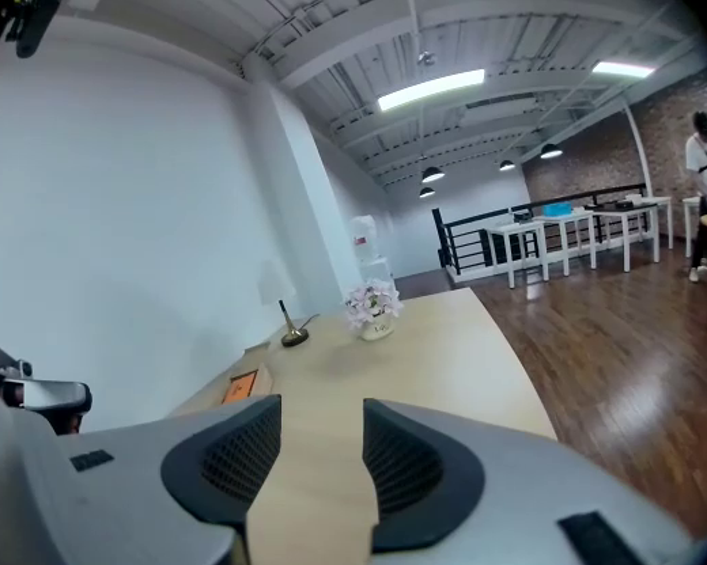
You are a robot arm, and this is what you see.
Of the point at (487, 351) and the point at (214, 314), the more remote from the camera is the point at (214, 314).
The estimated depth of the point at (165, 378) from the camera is 0.49 meters.
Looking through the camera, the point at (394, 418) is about 0.07 meters away.
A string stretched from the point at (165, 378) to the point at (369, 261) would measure 1.86 meters.
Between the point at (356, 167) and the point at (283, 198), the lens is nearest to the point at (283, 198).
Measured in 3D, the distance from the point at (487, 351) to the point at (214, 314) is 0.98 meters.
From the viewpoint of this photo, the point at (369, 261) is 2.08 meters away.
